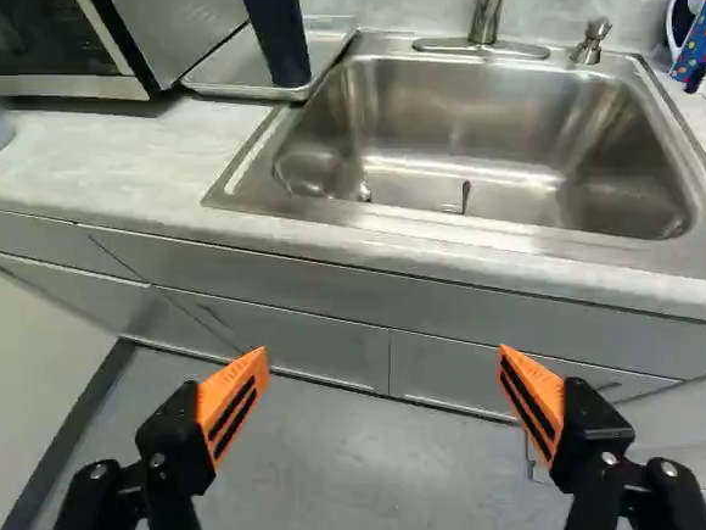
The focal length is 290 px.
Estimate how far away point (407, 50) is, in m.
0.569
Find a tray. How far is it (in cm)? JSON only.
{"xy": [229, 82], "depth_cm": 48.9}
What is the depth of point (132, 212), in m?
0.355
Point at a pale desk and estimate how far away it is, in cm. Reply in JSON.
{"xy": [89, 162], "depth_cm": 40.9}
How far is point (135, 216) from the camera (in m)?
0.355
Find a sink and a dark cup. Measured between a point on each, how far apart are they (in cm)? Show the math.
Sink: at (466, 227), depth ≈ 32.1 cm
Dark cup: at (279, 39), depth ≈ 44.3 cm
Gap across the image ≈ 40.3 cm
Depth gap = 44.3 - 32.1 = 12.2 cm
Distance = sqrt(gap across the image^2 + depth gap^2) = sqrt(40.3^2 + 12.2^2) = 42.1 cm
